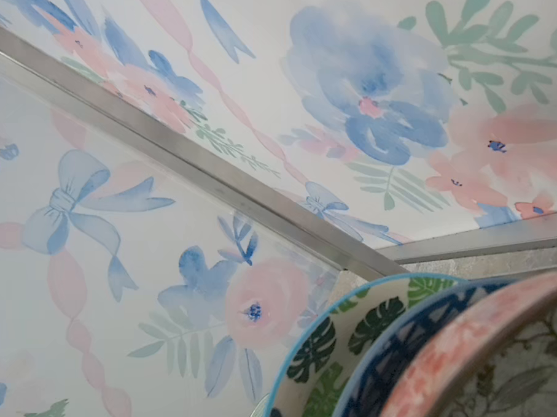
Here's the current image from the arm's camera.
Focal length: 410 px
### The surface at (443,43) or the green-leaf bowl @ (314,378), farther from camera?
surface at (443,43)

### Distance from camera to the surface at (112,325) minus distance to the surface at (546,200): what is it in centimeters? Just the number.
36.5

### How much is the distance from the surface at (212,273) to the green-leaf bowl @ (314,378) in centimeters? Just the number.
54.4

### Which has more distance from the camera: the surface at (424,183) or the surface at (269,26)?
surface at (424,183)

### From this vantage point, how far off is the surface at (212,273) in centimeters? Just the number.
67.8

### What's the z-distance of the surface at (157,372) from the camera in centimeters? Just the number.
63.9

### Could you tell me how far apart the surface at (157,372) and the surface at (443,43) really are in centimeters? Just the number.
58.2

